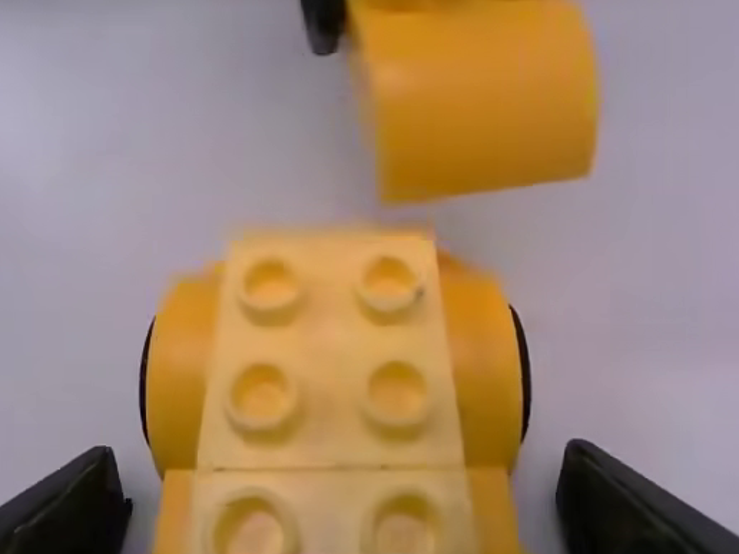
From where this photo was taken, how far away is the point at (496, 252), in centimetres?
approximately 14 centimetres
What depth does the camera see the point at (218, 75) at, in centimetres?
approximately 18 centimetres
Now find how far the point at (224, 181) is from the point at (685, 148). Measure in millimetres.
approximately 128 millimetres
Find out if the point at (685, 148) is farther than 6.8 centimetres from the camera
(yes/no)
yes
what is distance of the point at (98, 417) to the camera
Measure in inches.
approximately 4 inches
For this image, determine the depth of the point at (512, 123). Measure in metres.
approximately 0.08 metres
